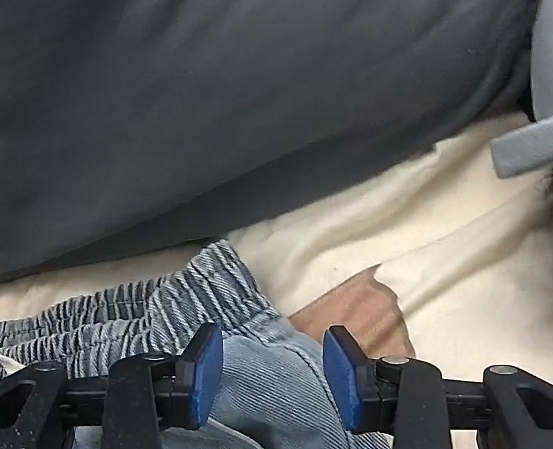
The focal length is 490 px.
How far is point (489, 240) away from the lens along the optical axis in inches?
8.95

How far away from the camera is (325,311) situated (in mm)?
240

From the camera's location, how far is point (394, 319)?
0.224m

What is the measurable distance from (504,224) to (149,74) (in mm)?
184

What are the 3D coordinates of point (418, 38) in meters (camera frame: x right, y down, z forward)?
(0.063, -0.082, 0.203)

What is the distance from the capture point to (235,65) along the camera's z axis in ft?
0.683

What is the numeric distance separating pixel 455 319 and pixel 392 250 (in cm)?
4.6

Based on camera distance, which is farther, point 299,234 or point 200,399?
point 299,234

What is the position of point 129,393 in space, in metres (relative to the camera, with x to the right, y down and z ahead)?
(-0.026, 0.030, 0.081)

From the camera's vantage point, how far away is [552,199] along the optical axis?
9.11 inches

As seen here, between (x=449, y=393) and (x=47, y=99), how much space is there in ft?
0.704

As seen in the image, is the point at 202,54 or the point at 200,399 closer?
the point at 200,399

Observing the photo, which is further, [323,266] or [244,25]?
[323,266]

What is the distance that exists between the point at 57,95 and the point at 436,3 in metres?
0.181

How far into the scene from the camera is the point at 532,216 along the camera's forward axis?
0.229 metres

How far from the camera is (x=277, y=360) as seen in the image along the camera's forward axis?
157 mm

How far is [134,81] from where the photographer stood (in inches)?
8.38
